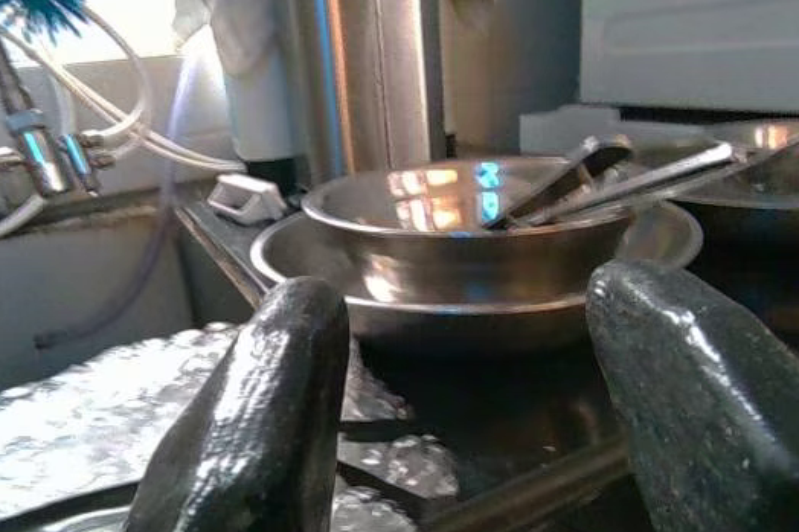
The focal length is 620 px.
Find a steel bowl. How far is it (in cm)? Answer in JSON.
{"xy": [433, 255], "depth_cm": 21.9}
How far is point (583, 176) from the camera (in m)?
0.231
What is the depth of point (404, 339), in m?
0.211
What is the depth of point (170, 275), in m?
0.579
